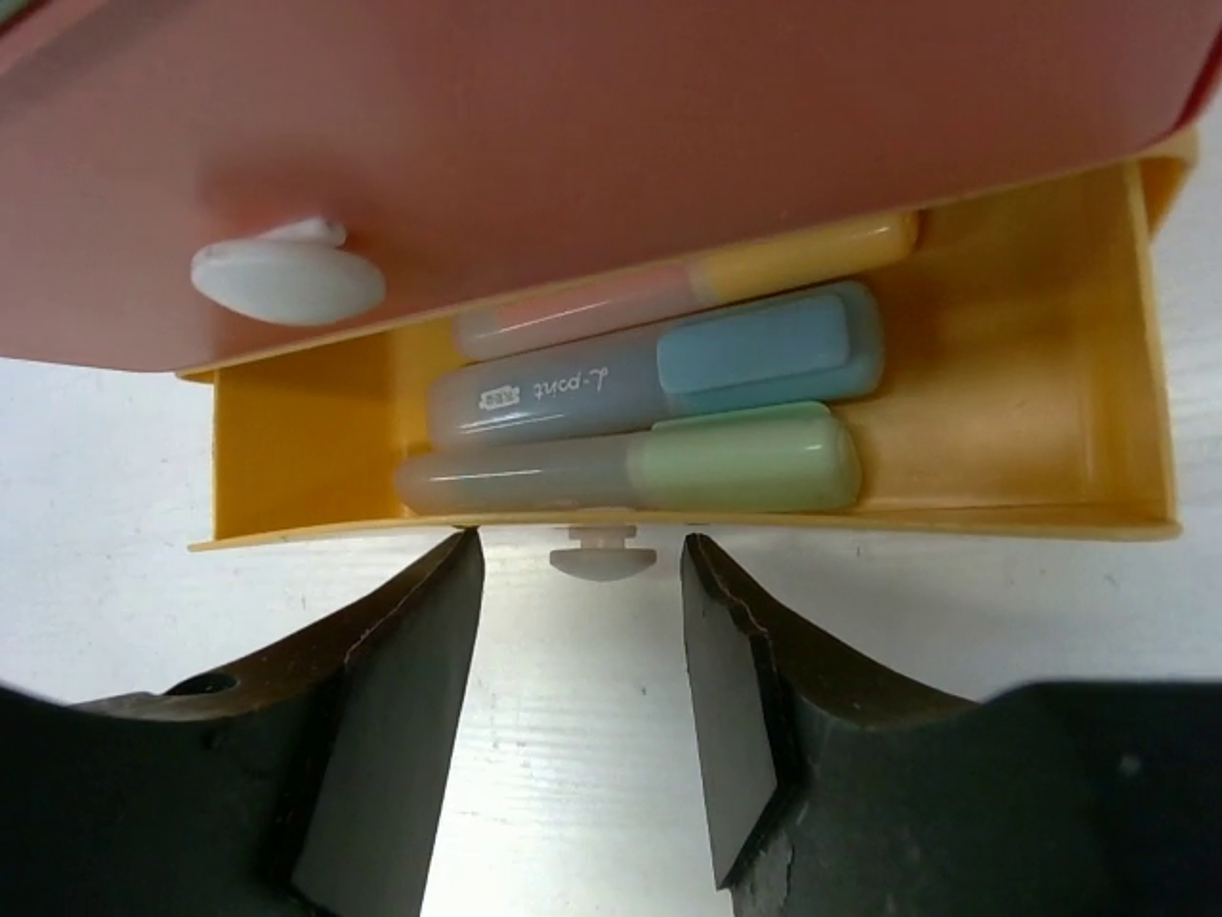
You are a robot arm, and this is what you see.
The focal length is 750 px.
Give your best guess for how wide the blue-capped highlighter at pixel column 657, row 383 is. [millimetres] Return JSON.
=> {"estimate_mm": 21}
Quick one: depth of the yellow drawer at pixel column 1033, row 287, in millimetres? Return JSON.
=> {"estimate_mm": 138}
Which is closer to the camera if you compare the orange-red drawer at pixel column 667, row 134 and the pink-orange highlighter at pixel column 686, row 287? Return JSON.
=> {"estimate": "orange-red drawer"}
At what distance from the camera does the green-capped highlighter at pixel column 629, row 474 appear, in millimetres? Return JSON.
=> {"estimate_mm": 159}
